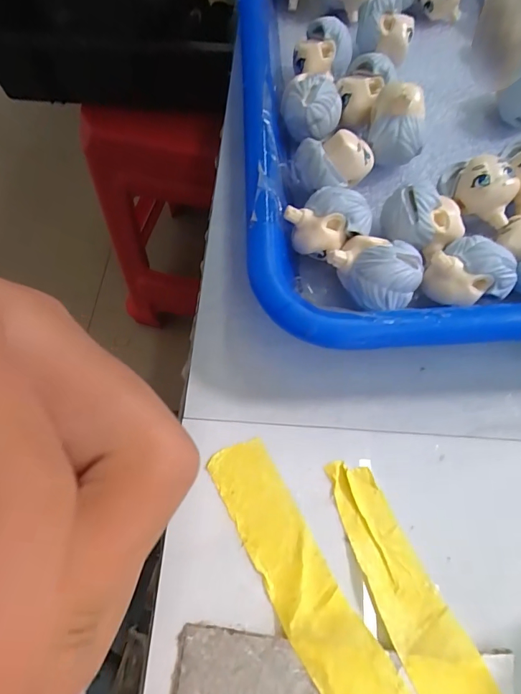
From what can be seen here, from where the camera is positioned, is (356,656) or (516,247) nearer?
(356,656)

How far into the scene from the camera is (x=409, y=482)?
13.5 cm

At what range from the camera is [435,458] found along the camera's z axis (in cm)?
13.7

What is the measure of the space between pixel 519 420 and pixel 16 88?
0.712 metres

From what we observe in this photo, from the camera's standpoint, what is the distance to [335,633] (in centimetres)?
11.6

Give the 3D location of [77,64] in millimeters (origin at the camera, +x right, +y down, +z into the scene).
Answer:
(-245, -379, 557)

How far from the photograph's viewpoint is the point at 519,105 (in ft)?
0.559

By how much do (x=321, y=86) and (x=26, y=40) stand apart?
0.593 meters

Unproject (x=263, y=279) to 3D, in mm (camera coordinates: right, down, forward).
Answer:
(1, -22, 133)

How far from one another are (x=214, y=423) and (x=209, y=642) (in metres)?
0.062

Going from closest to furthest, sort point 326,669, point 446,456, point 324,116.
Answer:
point 326,669 < point 446,456 < point 324,116

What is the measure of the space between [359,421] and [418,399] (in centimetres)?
2.2

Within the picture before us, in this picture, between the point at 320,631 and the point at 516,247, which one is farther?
the point at 516,247

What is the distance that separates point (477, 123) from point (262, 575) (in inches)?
7.94

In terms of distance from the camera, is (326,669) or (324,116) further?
(324,116)

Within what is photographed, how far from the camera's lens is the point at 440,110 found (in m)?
0.185

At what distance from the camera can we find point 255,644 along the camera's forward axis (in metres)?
0.115

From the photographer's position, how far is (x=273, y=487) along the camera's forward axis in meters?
0.133

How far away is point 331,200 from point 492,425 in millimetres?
94

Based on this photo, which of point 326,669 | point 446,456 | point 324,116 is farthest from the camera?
point 324,116

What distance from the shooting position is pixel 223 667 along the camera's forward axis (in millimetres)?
113

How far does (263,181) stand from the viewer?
142 mm

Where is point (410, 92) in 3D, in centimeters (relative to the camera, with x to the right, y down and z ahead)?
(5.4, -9.2, 15.0)
